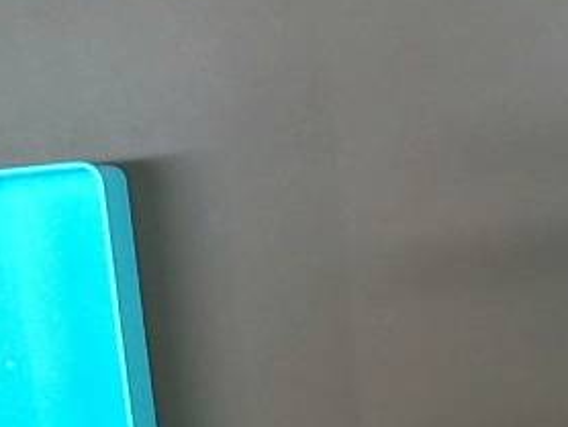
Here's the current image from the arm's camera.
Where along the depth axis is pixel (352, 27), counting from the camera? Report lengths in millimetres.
About 587 mm.
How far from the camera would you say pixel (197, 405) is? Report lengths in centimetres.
About 62.8 cm.
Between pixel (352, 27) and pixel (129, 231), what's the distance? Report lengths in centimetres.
About 22.5 cm.
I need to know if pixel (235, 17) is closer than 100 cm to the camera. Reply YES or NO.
YES.
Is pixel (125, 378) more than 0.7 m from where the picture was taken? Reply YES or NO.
NO.
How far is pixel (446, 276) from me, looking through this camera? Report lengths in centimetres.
About 60.8 cm.
